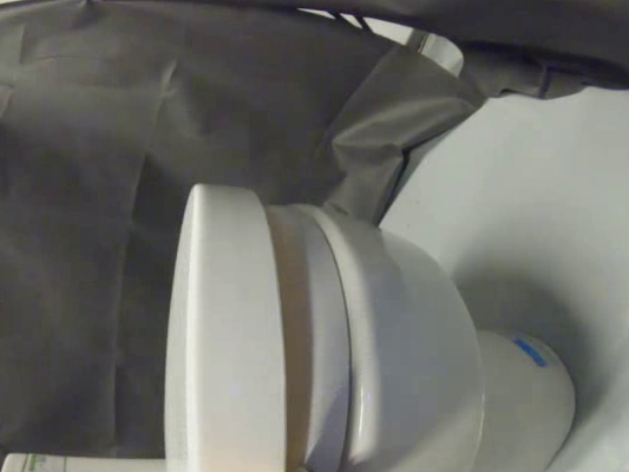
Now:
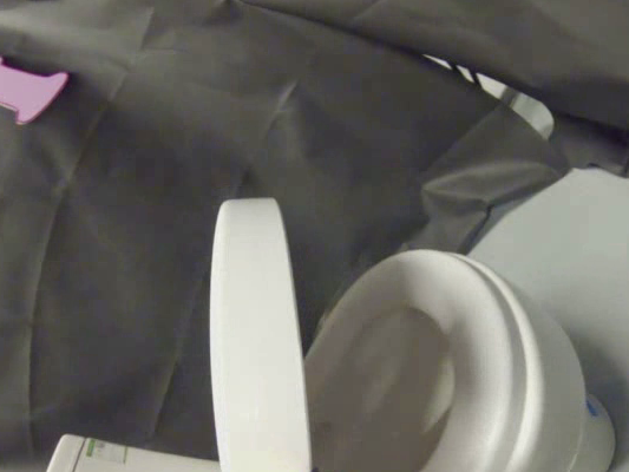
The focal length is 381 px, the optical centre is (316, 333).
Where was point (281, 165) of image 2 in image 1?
[178, 148]
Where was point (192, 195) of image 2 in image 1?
[95, 195]
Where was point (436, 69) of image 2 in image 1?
[317, 20]
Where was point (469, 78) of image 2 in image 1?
[356, 24]
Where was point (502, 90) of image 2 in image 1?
[404, 32]
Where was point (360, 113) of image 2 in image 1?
[246, 80]
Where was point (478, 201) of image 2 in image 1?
[391, 146]
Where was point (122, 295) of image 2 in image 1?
[48, 306]
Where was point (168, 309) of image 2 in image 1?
[95, 312]
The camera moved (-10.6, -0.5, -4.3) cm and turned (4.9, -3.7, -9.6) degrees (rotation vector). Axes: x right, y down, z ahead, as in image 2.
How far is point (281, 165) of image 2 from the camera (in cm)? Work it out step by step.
In image 1: (178, 148)
Lens distortion: too large to triangulate
Estimated depth ≈ 82.5 cm
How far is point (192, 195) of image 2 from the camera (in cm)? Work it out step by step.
In image 1: (95, 195)
Lens distortion: too large to triangulate
Estimated depth ≈ 80.1 cm
